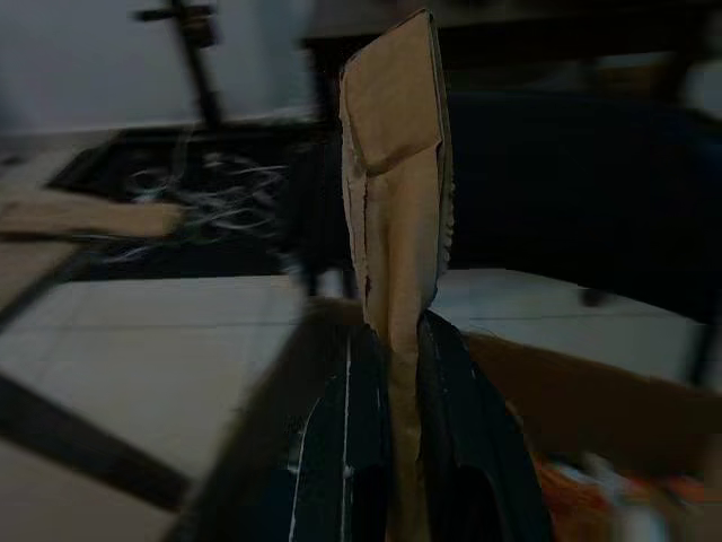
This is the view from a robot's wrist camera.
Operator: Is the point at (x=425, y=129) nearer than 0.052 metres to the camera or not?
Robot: no
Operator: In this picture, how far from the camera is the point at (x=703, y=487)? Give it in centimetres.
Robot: Roughly 39.9 centimetres from the viewpoint.
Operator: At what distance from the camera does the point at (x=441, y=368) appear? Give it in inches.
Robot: 3.2 inches from the camera.
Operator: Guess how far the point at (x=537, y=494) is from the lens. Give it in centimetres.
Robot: Looks like 6.6 centimetres.
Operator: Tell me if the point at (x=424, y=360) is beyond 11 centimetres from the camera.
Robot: no
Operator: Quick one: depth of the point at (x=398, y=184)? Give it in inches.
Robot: 4.8 inches.
